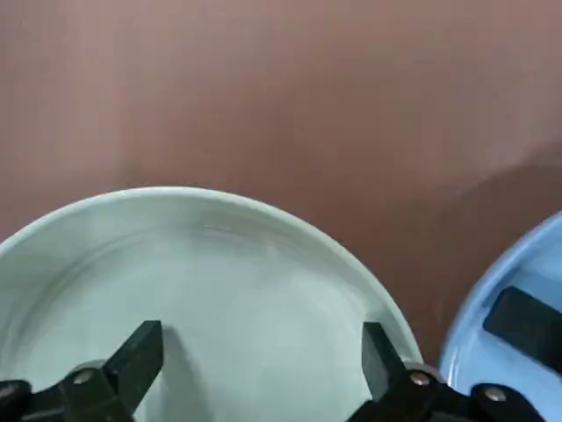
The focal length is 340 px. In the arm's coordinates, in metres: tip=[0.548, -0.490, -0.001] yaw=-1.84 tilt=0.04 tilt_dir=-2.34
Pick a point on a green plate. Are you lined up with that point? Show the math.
Green plate: pixel (219, 282)
Spot straight below the gripper: (264, 326)
Gap right in the picture ≈ -0.018 m
Gap up in the picture ≈ 0.023 m
Picture right, in the arm's axes = (cos(yaw), sin(yaw)) = (cos(-1.84), sin(-1.84)) = (-0.266, -0.964)
Picture up, in the arm's axes = (-sin(yaw), cos(yaw)) = (0.964, -0.266)
Move = gap right × picture right + gap up × picture up = -0.018 × (-0.266, -0.964) + 0.023 × (0.964, -0.266) = (0.027, 0.011) m
New position = tip + move = (0.548, -0.490) + (0.027, 0.011) = (0.575, -0.479) m
Length of the move = √(0.027² + 0.011²) = 0.029 m
Lined up (within 0.02 m)? 0.029 ≥ 0.02, so no
